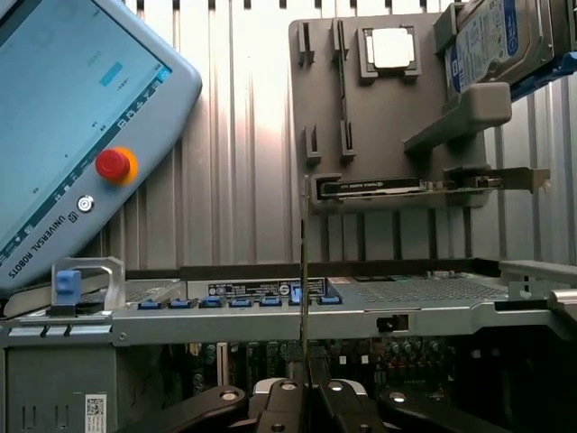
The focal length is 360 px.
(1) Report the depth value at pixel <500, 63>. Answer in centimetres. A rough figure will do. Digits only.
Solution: 29
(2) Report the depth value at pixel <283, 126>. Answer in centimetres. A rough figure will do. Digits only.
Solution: 39
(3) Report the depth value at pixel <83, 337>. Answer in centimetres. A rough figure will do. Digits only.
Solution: 22
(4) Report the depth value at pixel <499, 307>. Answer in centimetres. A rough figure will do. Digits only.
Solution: 24
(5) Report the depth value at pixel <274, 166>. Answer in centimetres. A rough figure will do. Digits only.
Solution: 39
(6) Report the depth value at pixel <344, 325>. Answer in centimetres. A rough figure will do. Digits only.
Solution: 22
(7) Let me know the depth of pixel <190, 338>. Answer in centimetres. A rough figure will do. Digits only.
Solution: 22
